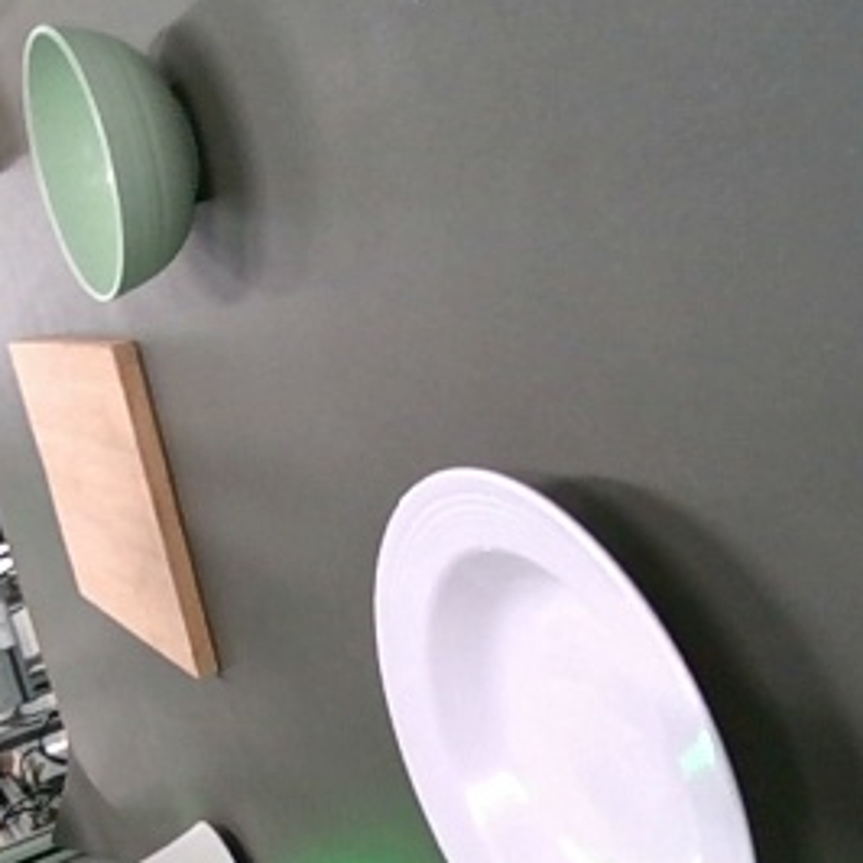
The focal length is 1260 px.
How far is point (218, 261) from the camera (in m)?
0.642
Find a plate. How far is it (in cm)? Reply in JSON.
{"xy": [569, 767], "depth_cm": 47.3}
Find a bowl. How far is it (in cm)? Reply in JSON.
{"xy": [115, 150], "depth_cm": 56.8}
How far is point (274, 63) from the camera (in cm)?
51.9
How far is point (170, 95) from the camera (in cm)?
59.9
